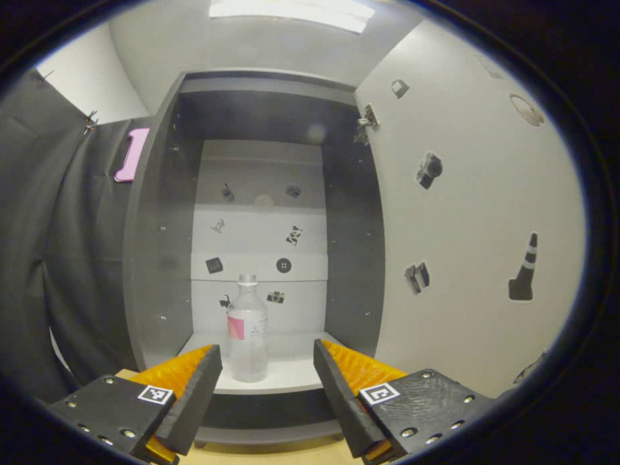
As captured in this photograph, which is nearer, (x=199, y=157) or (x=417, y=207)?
(x=417, y=207)

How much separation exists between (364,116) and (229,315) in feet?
1.541

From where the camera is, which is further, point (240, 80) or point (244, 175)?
point (244, 175)

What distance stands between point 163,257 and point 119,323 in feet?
2.028

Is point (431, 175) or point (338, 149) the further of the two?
point (338, 149)

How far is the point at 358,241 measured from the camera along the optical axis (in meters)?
0.440

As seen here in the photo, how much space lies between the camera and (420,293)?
0.779 ft

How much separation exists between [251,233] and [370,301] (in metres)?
0.361

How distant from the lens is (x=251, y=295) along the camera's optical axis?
0.292 meters

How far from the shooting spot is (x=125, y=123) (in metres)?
0.652

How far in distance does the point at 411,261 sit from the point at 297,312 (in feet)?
1.297

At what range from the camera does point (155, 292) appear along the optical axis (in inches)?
9.96

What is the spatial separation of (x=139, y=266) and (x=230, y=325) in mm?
163

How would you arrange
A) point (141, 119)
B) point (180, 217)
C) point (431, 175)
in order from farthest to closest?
point (141, 119) → point (180, 217) → point (431, 175)

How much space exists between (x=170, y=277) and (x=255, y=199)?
1.131ft

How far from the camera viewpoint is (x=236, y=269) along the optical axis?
1.742 feet

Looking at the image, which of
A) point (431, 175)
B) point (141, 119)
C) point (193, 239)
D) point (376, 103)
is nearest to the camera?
point (431, 175)

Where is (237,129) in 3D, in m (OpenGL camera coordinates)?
(-0.190, 0.337, -0.514)

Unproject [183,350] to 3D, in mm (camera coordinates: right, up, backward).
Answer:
(-258, -295, -335)

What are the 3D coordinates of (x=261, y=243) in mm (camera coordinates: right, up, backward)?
(-131, -35, -564)

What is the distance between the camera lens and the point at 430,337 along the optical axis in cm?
20.0

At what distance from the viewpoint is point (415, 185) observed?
0.259m

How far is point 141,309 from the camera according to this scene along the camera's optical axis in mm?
198
